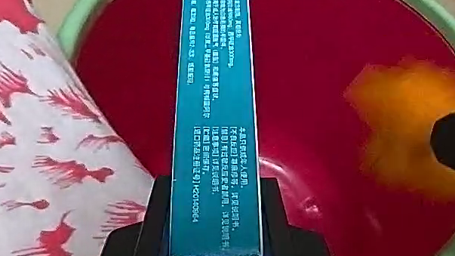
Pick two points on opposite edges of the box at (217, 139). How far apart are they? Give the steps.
True size ≈ 1.9 cm
Edges: (173, 139), (257, 139)
Size in the image = 257 − 173 = 84 px
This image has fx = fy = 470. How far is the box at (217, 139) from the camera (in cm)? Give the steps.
Depth = focal length × true size / size in the image = 470 × 1.9 / 84 = 10.6 cm
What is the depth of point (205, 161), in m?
0.103
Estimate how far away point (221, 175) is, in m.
0.101
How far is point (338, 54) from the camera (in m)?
0.356
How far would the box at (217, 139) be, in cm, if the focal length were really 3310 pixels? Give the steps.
Depth = focal length × true size / size in the image = 3310 × 1.9 / 84 = 74.9 cm
